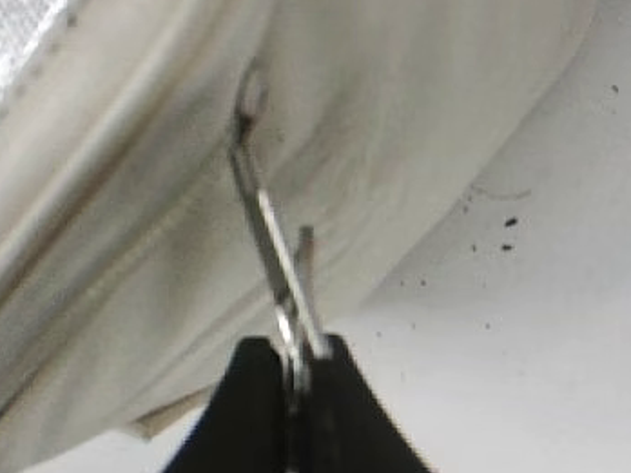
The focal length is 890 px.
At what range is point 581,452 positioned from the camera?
0.205 metres

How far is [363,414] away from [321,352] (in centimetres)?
1.7

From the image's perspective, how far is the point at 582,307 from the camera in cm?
20.1

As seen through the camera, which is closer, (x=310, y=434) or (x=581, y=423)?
(x=310, y=434)

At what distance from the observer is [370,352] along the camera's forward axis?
0.227 metres

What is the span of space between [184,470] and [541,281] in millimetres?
136

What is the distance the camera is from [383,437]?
0.092m

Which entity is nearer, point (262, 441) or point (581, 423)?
point (262, 441)

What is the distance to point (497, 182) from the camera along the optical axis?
207mm

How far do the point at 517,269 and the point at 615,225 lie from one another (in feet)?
0.078

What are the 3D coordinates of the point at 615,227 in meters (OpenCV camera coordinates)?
(0.066, -0.002, 0.196)

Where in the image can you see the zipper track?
(252, 100)

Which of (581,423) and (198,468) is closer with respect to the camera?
(198,468)

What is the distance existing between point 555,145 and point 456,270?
0.123ft

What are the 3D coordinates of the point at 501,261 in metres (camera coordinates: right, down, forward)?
(0.043, 0.006, 0.209)

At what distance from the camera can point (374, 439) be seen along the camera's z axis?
91mm

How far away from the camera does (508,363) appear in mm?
210

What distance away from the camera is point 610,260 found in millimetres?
198
